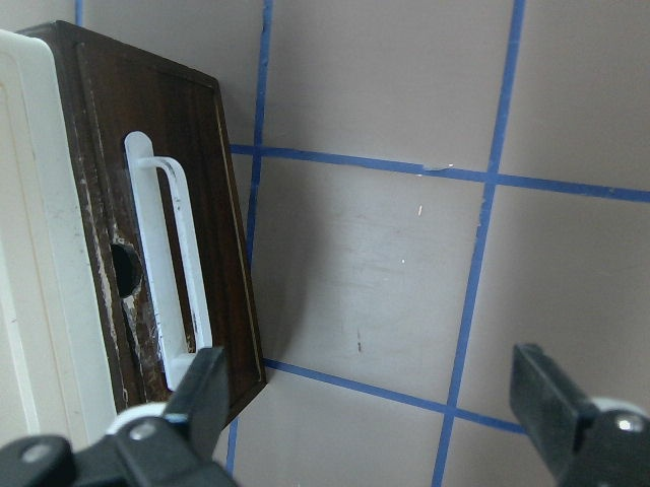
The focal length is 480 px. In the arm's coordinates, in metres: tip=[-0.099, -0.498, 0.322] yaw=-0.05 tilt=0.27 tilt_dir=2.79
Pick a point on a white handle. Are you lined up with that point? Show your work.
White handle: at (143, 162)
Spot straight below the gripper: (436, 240)
Error right in the picture ≈ -0.202 m
Error up in the picture ≈ 0.075 m
Picture right, in the arm's axes = (cos(yaw), sin(yaw)) = (cos(-0.05), sin(-0.05)) = (0.999, -0.050)
Picture up, in the arm's axes = (-sin(yaw), cos(yaw)) = (0.050, 0.999)
Move = error right × picture right + error up × picture up = -0.202 × (0.999, -0.050) + 0.075 × (0.050, 0.999) = (-0.198, 0.085) m
Goal = tip + move = (-0.099, -0.498) + (-0.198, 0.085) = (-0.297, -0.413) m
Length of the move = √((-0.198)² + 0.085²) = 0.215 m
Lined up (within 0.02 m)? 0.215 ≥ 0.02, so no
